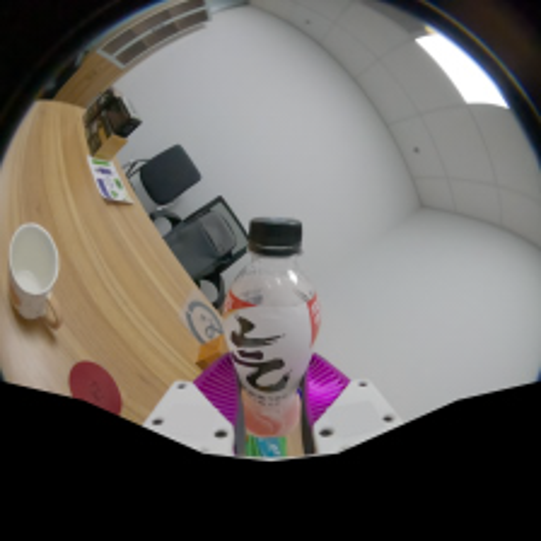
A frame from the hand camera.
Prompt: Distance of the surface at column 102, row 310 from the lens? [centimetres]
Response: 26.3 centimeters.

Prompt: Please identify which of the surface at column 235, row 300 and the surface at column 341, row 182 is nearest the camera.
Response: The surface at column 235, row 300.

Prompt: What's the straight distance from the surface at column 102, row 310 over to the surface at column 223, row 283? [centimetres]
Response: 105.4 centimeters.

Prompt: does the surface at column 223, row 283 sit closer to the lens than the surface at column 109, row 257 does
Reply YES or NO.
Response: NO.

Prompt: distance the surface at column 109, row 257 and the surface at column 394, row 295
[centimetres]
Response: 136.7 centimeters.

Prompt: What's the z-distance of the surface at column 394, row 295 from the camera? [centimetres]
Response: 113.6 centimeters.

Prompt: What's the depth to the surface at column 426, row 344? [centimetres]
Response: 73.6 centimeters.

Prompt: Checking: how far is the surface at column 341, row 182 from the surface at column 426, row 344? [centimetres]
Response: 142.3 centimeters.

